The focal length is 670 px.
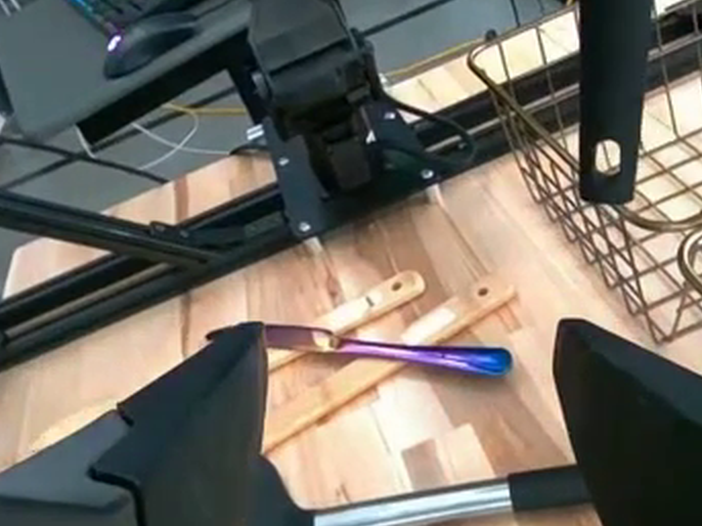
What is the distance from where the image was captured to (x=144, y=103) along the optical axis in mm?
816

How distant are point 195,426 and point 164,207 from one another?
24.48 inches

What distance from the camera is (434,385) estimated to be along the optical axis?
0.41 m

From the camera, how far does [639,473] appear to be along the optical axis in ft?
0.27

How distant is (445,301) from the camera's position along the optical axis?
45.1 cm

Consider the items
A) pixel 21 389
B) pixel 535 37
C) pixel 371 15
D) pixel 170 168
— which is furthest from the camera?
pixel 371 15

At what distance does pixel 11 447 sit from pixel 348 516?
0.28m

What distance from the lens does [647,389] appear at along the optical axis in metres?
0.08

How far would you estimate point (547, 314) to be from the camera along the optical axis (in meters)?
0.42

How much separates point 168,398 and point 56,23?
1138mm

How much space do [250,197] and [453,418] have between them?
293mm

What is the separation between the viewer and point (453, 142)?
554 millimetres

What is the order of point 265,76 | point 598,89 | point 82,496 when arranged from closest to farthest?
point 82,496 < point 598,89 < point 265,76

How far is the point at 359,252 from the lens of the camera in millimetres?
518

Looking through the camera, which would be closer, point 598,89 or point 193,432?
point 193,432

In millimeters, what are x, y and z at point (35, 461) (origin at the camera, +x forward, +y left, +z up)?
(63, 30, -19)

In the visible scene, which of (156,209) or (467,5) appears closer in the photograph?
(156,209)

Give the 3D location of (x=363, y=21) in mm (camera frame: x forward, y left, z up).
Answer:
(2841, -55, 1059)

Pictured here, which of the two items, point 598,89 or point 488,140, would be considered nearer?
point 598,89

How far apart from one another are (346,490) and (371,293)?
14.4 centimetres

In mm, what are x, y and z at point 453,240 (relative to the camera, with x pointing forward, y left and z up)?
(494, -77, 17)

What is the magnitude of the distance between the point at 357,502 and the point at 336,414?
0.07m

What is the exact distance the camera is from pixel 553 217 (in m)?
0.48
